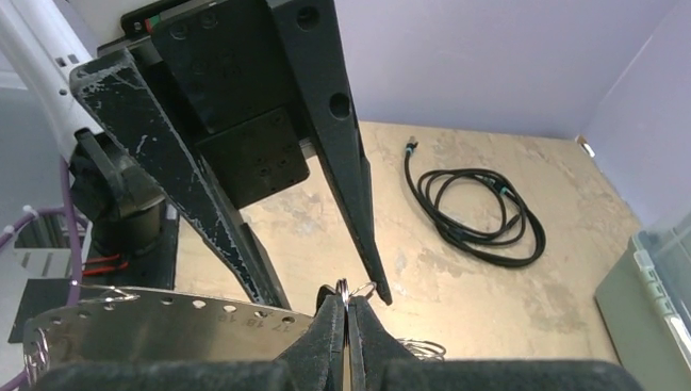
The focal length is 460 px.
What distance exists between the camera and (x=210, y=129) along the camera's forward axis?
17.7cm

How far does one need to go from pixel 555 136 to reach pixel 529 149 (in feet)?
0.420

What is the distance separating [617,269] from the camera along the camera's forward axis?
552 mm

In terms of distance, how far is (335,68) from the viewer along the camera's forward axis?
16.2cm

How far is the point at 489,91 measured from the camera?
0.803 m

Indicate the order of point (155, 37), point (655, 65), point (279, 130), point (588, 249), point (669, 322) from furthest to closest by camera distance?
point (655, 65), point (588, 249), point (669, 322), point (279, 130), point (155, 37)

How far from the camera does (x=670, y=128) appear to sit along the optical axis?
735 mm

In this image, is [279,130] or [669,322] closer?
[279,130]

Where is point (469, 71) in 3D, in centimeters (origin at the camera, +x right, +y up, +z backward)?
(20.5, 20.5, -77.0)

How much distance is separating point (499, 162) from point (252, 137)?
2.146 ft

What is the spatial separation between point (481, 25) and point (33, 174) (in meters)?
0.641

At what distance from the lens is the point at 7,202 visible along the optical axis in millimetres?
492

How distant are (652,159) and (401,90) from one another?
0.436 m

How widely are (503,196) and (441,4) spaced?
0.979 feet

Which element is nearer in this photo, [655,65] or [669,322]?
[669,322]

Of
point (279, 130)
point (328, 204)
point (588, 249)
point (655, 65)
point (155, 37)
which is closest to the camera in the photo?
point (155, 37)

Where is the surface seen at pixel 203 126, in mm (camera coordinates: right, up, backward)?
(-53, 26, -175)

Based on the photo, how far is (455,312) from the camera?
1.742ft

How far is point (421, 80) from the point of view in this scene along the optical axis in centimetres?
76.2

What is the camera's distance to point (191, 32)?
6.01 inches

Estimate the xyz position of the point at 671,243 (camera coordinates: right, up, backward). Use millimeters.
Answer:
(351, -52, -486)

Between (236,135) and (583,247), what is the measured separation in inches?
24.83

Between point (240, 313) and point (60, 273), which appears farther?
point (60, 273)
